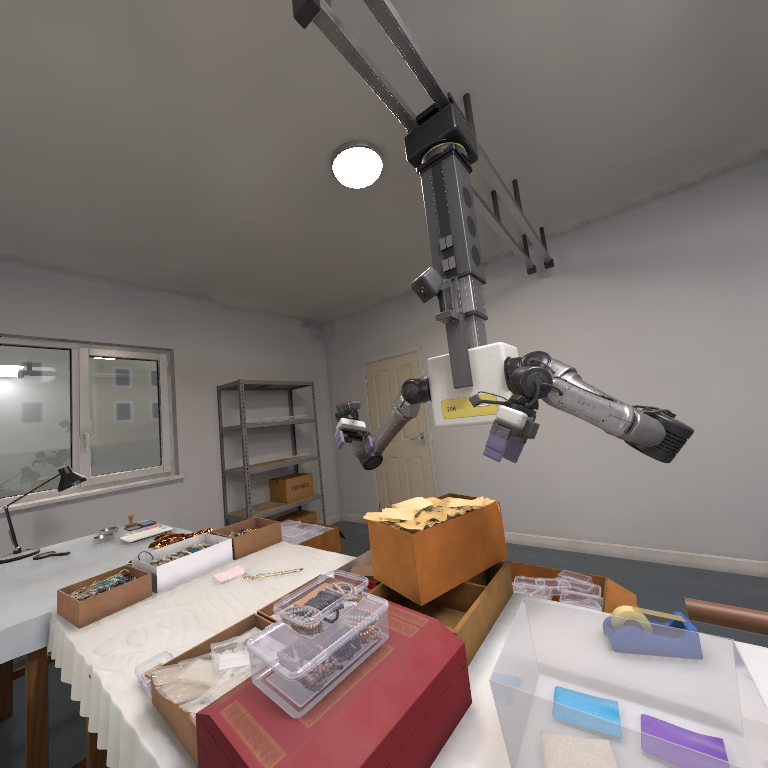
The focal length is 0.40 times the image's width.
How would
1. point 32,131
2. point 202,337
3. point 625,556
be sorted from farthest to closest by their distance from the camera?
1. point 202,337
2. point 625,556
3. point 32,131

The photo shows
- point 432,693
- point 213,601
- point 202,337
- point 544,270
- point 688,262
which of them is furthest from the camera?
point 202,337

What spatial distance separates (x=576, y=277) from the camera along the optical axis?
2.792 m

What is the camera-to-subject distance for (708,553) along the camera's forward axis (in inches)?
89.75

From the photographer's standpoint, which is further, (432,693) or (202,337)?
(202,337)

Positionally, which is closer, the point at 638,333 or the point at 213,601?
the point at 213,601

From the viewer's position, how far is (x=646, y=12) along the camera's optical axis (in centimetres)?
125.9

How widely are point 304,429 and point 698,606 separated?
4126mm

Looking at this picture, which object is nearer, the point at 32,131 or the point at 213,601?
the point at 213,601

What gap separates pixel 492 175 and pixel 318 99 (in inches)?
34.67

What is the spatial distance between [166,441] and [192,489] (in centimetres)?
50.2

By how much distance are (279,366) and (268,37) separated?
3.128 m

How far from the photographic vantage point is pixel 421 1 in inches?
45.21

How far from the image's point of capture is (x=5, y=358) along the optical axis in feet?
11.295

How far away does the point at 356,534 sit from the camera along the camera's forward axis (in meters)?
3.781

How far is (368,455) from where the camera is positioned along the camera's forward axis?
1.423m

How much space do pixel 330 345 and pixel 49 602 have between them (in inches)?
145.47

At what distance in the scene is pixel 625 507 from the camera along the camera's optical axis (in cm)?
256.3

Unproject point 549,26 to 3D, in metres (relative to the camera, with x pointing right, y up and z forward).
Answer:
(0.638, 1.379, 1.269)

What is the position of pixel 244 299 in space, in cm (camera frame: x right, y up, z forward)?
(-148.7, 90.1, 350.9)

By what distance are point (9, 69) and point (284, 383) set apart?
8.479 feet

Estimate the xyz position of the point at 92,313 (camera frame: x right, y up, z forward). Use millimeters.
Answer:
(-2367, 573, 2673)

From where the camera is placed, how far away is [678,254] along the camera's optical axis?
2.401 meters
